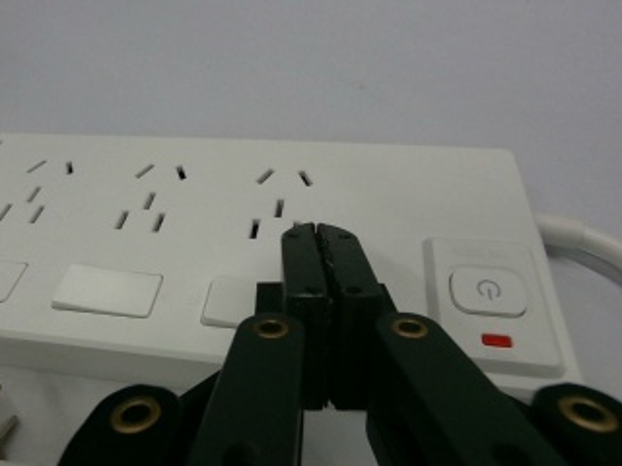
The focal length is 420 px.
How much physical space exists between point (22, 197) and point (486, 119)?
0.193m

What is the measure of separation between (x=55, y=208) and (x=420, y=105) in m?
0.163

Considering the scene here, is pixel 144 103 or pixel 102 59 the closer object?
pixel 144 103

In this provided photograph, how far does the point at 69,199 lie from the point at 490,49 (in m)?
0.223

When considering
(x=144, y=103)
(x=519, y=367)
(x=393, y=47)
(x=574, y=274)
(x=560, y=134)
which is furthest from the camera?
(x=393, y=47)

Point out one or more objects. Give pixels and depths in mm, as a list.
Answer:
- strip (109, 233): 127 mm
- power button (488, 290): 111 mm

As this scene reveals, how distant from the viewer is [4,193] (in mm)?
139

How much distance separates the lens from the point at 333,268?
83mm

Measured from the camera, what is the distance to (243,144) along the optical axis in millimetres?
152

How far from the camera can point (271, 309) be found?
0.083 metres

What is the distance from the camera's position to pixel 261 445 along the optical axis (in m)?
0.048

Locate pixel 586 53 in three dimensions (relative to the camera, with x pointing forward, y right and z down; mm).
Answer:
(231, 143, -94)

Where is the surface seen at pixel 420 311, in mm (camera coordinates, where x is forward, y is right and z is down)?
(108, 27, 20)

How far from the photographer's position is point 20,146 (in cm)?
15.6

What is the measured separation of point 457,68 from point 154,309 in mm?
196

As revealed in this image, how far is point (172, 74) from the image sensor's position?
0.759 feet

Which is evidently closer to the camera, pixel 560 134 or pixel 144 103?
pixel 560 134

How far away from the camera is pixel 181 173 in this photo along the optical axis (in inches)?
5.73
